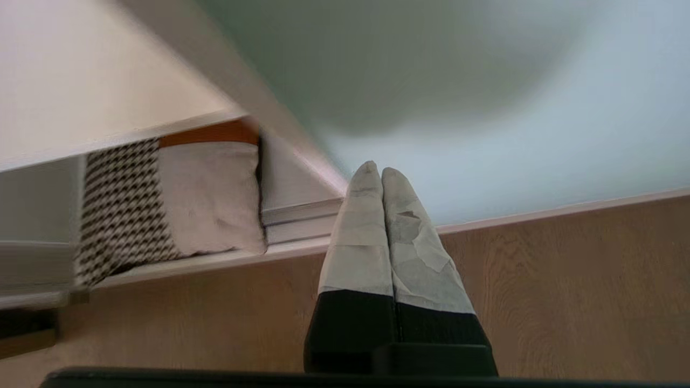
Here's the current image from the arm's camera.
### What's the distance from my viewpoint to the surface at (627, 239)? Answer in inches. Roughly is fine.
about 28 inches

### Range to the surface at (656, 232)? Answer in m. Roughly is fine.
about 0.71 metres

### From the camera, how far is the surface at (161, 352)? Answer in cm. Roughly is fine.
about 83 centimetres

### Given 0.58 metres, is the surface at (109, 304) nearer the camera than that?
no

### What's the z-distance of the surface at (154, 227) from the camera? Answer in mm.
about 679 millimetres

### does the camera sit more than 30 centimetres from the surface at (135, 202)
yes

